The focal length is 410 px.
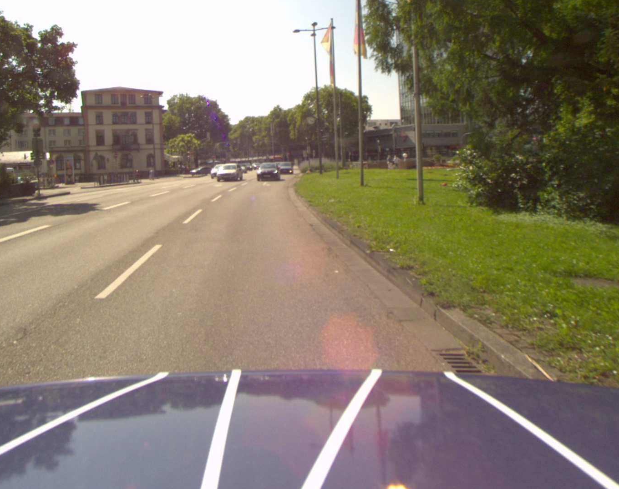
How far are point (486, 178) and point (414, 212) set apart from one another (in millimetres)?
1889

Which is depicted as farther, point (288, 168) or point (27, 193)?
point (288, 168)

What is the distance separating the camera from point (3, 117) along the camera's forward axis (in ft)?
59.6

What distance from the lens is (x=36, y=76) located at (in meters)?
16.7

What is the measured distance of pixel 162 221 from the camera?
11.7m

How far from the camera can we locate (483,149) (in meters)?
11.3

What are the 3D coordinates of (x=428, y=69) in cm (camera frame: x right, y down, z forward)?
(467, -706, 1674)

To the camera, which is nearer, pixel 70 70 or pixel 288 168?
pixel 70 70

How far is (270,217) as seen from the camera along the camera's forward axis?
12410 mm

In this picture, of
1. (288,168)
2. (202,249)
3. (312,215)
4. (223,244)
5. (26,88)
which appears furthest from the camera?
(288,168)

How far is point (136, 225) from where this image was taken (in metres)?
10.9

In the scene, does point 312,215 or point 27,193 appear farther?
point 27,193

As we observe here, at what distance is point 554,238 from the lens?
25.9 ft

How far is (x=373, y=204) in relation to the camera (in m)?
13.8

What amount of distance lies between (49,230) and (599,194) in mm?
12092

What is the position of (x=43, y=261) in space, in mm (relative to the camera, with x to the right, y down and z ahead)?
(-4714, 347, 6793)

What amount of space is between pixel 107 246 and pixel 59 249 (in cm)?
96

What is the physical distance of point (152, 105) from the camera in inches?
2725

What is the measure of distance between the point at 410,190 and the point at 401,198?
283 centimetres

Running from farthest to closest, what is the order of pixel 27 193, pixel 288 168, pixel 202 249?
pixel 288 168, pixel 27 193, pixel 202 249

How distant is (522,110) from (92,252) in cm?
867

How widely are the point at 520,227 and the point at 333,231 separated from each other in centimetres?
356

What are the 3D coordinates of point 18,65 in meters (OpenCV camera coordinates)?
(-14.15, -8.48, 16.86)
